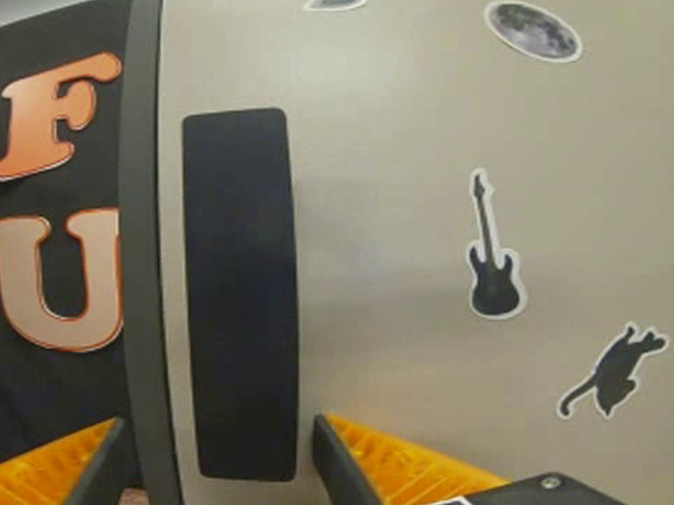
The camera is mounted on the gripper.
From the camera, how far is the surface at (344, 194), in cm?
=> approximately 16.3 cm
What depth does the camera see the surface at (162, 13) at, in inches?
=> approximately 6.4 in
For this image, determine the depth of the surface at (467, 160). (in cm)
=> approximately 16.6 cm
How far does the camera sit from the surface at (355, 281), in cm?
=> approximately 16.2 cm
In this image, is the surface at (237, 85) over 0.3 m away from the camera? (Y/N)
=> N
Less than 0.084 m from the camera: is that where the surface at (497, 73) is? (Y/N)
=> N
